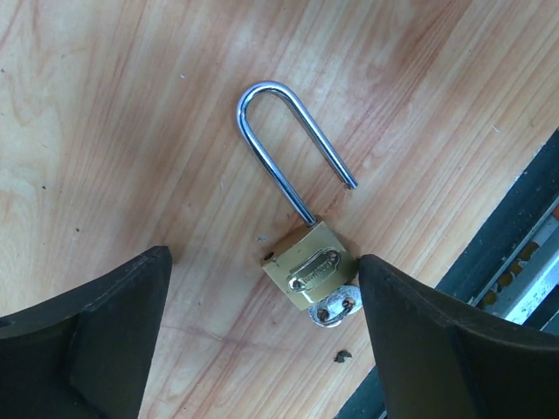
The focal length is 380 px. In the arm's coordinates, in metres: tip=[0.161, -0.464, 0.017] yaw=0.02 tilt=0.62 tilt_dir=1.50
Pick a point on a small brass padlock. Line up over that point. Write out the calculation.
Small brass padlock: at (306, 266)
Where the gripper would land: (263, 260)
Gap right in the picture ≈ 0.017 m
Gap up in the picture ≈ -0.001 m
Picture right, in the arm's axes = (cos(yaw), sin(yaw)) = (cos(0.02), sin(0.02)) = (1.000, 0.020)
Picture up, in the arm's axes = (-sin(yaw), cos(yaw)) = (-0.020, 1.000)
Move = gap right · picture right + gap up · picture up = 0.017 · (1.000, 0.020) + (-0.001) · (-0.020, 1.000) = (0.017, -0.001) m
Target = tip + move = (0.161, -0.464) + (0.017, -0.001) = (0.178, -0.465) m
Distance to move = √(0.017² + (-0.001)²) = 0.017 m
Lined up already (within 0.02 m)? 0.017 < 0.02, so yes
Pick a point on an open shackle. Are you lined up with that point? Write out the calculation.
Open shackle: at (283, 131)
Where the gripper would land: (263, 260)
Gap right in the picture ≈ 0.007 m
Gap up in the picture ≈ 0.050 m
Picture right, in the arm's axes = (cos(yaw), sin(yaw)) = (cos(0.02), sin(0.02)) = (1.000, 0.020)
Picture up, in the arm's axes = (-sin(yaw), cos(yaw)) = (-0.020, 1.000)
Move = gap right · picture right + gap up · picture up = 0.007 · (1.000, 0.020) + 0.050 · (-0.020, 1.000) = (0.006, 0.050) m
Target = tip + move = (0.161, -0.464) + (0.006, 0.050) = (0.167, -0.414) m
Distance to move = √(0.006² + 0.050²) = 0.050 m
Lined up (within 0.02 m)? 0.050 ≥ 0.02, so no
